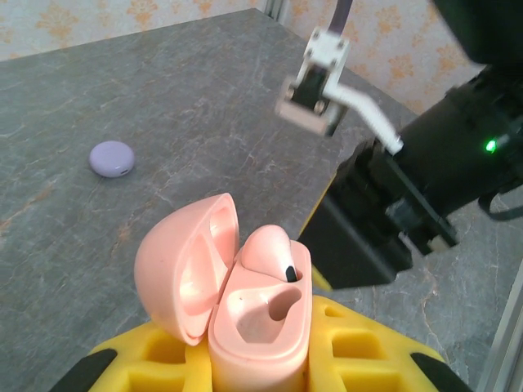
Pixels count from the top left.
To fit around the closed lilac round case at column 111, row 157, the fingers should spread 1.9 inches.
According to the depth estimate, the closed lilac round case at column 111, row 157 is 14.6 inches from the camera.
